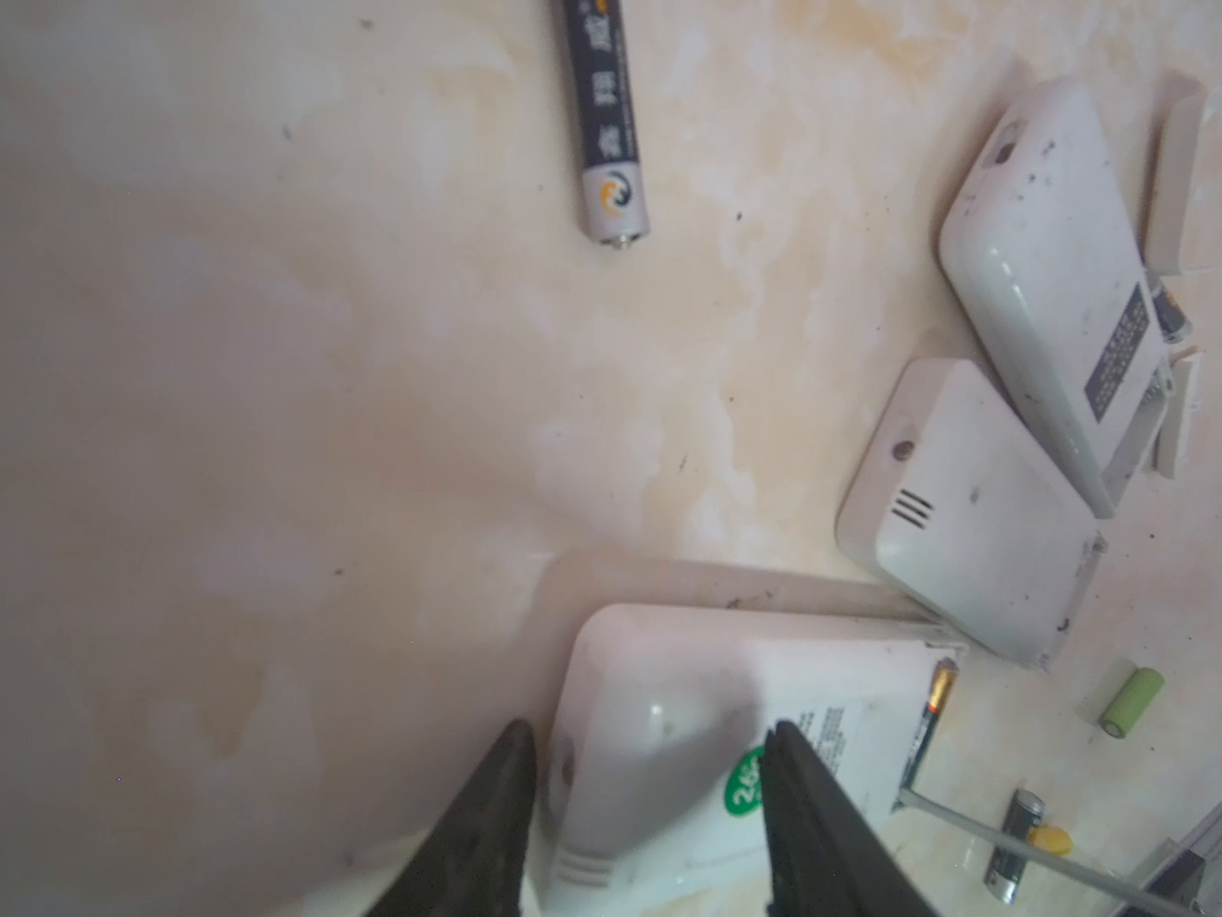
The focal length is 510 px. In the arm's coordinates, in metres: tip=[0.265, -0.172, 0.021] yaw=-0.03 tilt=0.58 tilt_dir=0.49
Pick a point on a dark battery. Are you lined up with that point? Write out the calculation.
Dark battery: at (609, 119)
Going straight down, the gripper lands at: (643, 755)
Error right in the image ≈ -0.003 m
Error up in the image ≈ 0.099 m
Image right, in the arm's axes = (cos(yaw), sin(yaw)) = (cos(-0.03), sin(-0.03)) = (1.000, -0.030)
Image up, in the arm's axes = (-sin(yaw), cos(yaw)) = (0.030, 1.000)
Move = error right * image right + error up * image up = -0.003 * (1.000, -0.030) + 0.099 * (0.030, 1.000) = (0.000, 0.099) m
New position = tip + move = (0.265, -0.172) + (0.000, 0.099) = (0.265, -0.073) m
Distance to move = sqrt(0.000^2 + 0.099^2) = 0.099 m
Lined up (within 0.02 m)? 0.099 >= 0.02, so no
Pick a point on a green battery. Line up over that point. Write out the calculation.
Green battery: at (1130, 698)
Going straight down, the gripper lands at: (643, 755)
Error right in the image ≈ 0.284 m
Error up in the image ≈ -0.092 m (as if seen from straight overhead; perspective puts the point's pixel above the landing spot)
Image right, in the arm's axes = (cos(yaw), sin(yaw)) = (cos(-0.03), sin(-0.03)) = (1.000, -0.030)
Image up, in the arm's axes = (-sin(yaw), cos(yaw)) = (0.030, 1.000)
Move = error right * image right + error up * image up = 0.284 * (1.000, -0.030) + (-0.092) * (0.030, 1.000) = (0.281, -0.101) m
New position = tip + move = (0.265, -0.172) + (0.281, -0.101) = (0.546, -0.273) m
Distance to move = sqrt(0.281^2 + (-0.101)^2) = 0.299 m
Lined up to begin with (within 0.02 m)? 0.299 >= 0.02, so no
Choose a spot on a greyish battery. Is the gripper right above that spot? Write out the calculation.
Greyish battery: at (1009, 875)
Going straight down, the gripper lands at: (643, 755)
Error right in the image ≈ 0.181 m
Error up in the image ≈ -0.134 m
Image right, in the arm's axes = (cos(yaw), sin(yaw)) = (cos(-0.03), sin(-0.03)) = (1.000, -0.030)
Image up, in the arm's axes = (-sin(yaw), cos(yaw)) = (0.030, 1.000)
Move = error right * image right + error up * image up = 0.181 * (1.000, -0.030) + (-0.134) * (0.030, 1.000) = (0.177, -0.139) m
New position = tip + move = (0.265, -0.172) + (0.177, -0.139) = (0.442, -0.311) m
Distance to move = sqrt(0.177^2 + (-0.139)^2) = 0.225 m
Lined up (within 0.02 m)? 0.225 >= 0.02, so no
